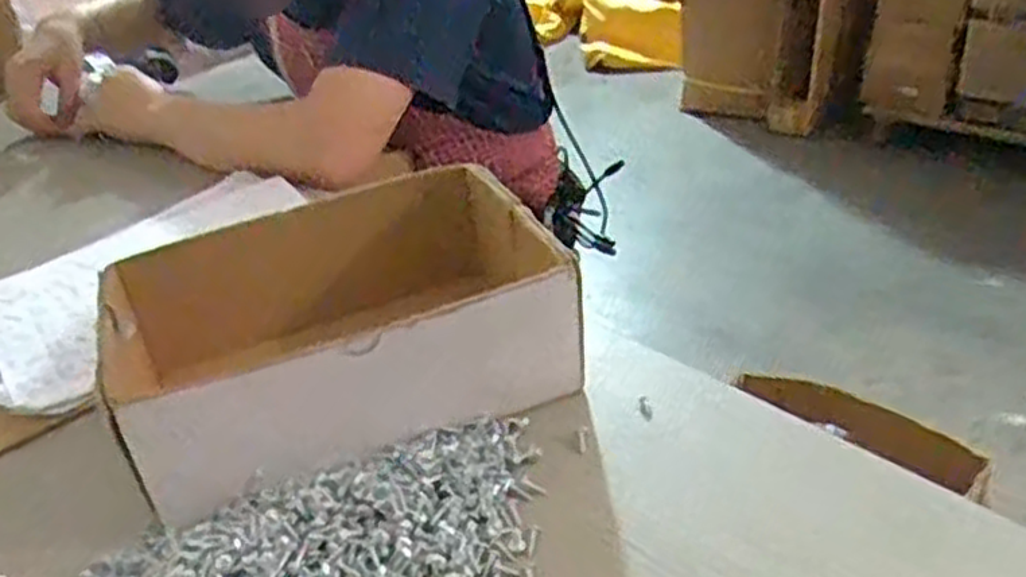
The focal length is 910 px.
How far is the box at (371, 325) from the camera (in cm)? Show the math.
Edges: (109, 410), (572, 254)
Physical span ~ 29.2 cm
Apparent span = sqrt((572 - 109)**2 + (410 - 254)**2) = 489 px
Distance from the camera = focal length * physical span / apparent span = 910 * 29.2 / 489 = 54.3 cm
